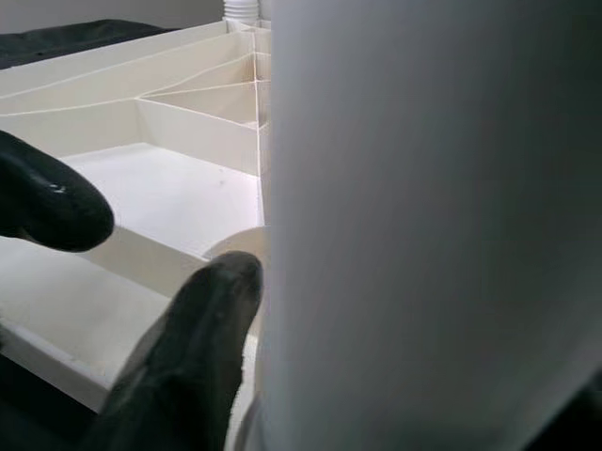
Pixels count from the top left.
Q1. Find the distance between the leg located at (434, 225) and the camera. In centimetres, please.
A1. 5.1 centimetres

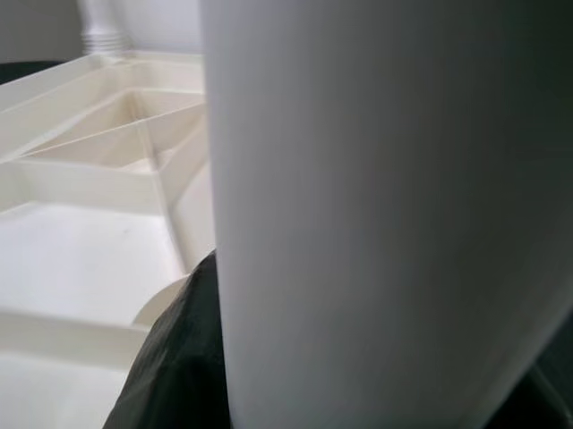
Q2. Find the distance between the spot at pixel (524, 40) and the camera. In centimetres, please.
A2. 4.1 centimetres

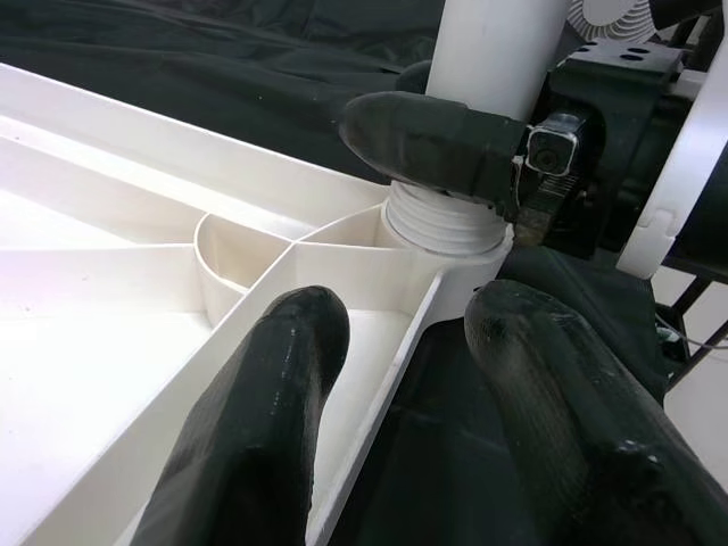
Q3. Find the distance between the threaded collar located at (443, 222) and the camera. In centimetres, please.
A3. 18.2 centimetres

